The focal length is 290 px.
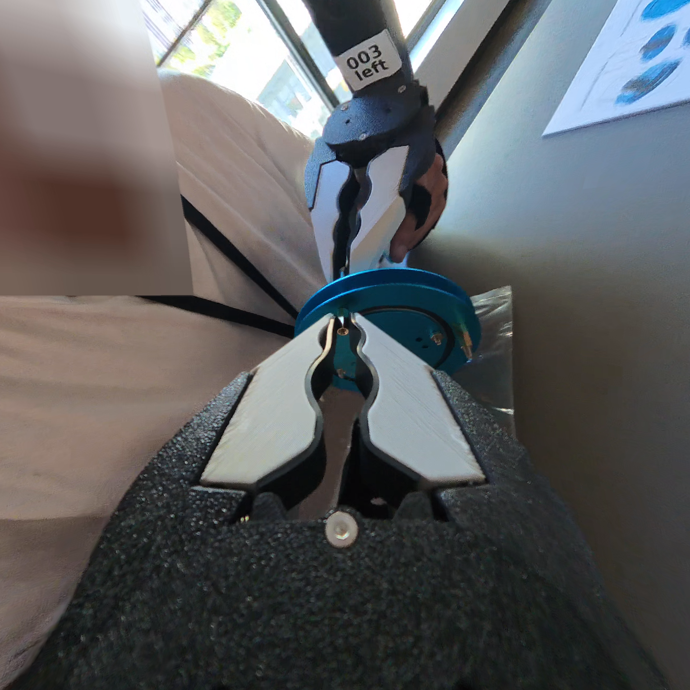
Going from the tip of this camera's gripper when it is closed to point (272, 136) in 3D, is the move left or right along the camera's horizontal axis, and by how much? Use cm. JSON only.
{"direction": "left", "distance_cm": 8.0}

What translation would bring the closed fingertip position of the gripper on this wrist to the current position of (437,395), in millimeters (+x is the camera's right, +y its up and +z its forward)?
(28, -30, -66)

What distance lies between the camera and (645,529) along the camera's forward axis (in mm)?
131

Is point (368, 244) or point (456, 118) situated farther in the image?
point (456, 118)

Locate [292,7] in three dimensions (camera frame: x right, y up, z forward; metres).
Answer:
(-0.274, 1.760, 1.509)

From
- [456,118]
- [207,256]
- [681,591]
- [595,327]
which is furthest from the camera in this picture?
[456,118]

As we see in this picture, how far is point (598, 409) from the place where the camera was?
0.525ft

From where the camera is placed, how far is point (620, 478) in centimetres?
14.3

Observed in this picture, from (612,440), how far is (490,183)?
255 mm

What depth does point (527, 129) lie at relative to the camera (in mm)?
292

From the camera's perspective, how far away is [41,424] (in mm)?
199

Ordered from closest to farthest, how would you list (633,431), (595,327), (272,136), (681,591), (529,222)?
(681,591), (633,431), (595,327), (529,222), (272,136)

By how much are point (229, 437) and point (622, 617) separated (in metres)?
0.182

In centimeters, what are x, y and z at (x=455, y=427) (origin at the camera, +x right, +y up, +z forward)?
(2.9, -2.2, 7.5)

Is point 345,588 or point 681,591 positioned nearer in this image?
point 345,588

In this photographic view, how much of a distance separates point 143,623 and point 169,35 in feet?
6.776

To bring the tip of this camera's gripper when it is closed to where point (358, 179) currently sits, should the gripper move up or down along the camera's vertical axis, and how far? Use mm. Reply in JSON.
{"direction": "up", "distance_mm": 111}

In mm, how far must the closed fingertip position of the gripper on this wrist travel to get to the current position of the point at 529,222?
199

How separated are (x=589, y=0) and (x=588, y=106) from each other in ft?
0.626

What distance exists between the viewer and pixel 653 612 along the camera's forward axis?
0.119m

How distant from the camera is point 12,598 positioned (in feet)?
0.623

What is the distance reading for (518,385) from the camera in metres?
0.191

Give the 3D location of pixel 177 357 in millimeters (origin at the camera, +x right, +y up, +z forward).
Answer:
(-150, -11, 259)

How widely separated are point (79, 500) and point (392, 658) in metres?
0.268

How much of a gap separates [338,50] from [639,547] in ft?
1.038

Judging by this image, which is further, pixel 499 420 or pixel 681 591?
pixel 499 420

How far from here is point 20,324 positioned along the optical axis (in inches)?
7.87
